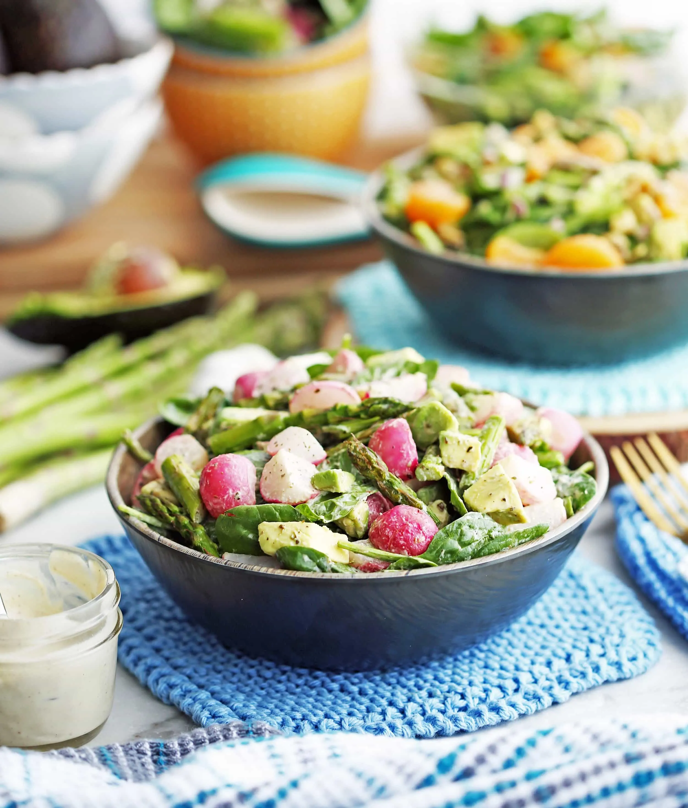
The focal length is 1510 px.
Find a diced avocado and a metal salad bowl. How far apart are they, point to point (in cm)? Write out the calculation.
Diced avocado: pixel (300, 538), depth: about 54.4 cm
Metal salad bowl: pixel (352, 599), depth: about 54.1 cm
Gap in the image plane: about 2.9 cm
Depth gap = 54.4 - 54.1 = 0.3 cm
Straight-line distance = sqrt(gap in the image plane^2 + depth gap^2) = sqrt(2.9^2 + 0.3^2) = 2.9 cm
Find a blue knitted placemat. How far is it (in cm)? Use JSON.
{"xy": [393, 697], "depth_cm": 57.5}
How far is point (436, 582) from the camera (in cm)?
53.9
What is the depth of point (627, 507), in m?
0.698
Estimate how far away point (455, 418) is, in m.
0.594
